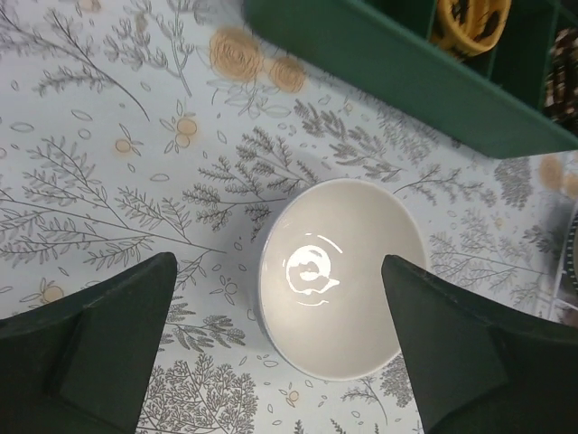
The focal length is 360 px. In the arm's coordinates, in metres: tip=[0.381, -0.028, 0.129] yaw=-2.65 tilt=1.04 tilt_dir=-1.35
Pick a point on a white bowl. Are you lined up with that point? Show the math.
White bowl: pixel (321, 309)
Spot straight below the gripper: (219, 261)
Error right in the image ≈ 0.077 m
Error up in the image ≈ -0.036 m
Image right, in the arm's axes = (cos(yaw), sin(yaw)) = (cos(-2.65), sin(-2.65)) = (-0.882, -0.472)
Image up, in the arm's axes = (-sin(yaw), cos(yaw)) = (0.472, -0.882)
Move = error right * image right + error up * image up = 0.077 * (-0.882, -0.472) + (-0.036) * (0.472, -0.882) = (-0.085, -0.005) m
New position = tip + move = (0.381, -0.028) + (-0.085, -0.005) = (0.296, -0.033) m
Distance to move = sqrt((-0.085)^2 + (-0.005)^2) = 0.085 m
Lined up (within 0.02 m)? 0.085 >= 0.02, so no
